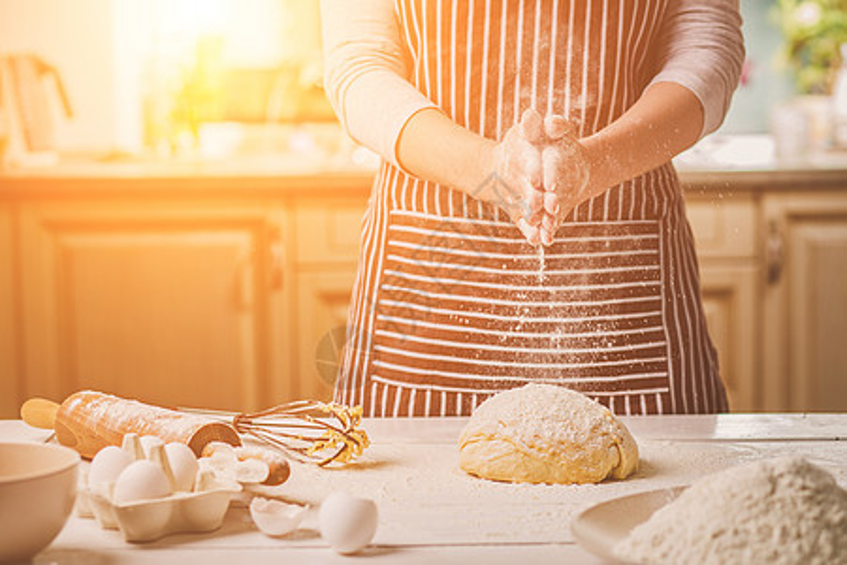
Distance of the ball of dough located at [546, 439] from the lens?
1.71 m

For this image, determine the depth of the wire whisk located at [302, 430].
1.93 m

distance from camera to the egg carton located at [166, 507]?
1.51 m

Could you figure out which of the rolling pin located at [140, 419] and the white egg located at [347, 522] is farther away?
the rolling pin

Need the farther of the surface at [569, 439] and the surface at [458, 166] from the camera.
the surface at [458, 166]

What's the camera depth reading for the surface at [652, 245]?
2.26 m

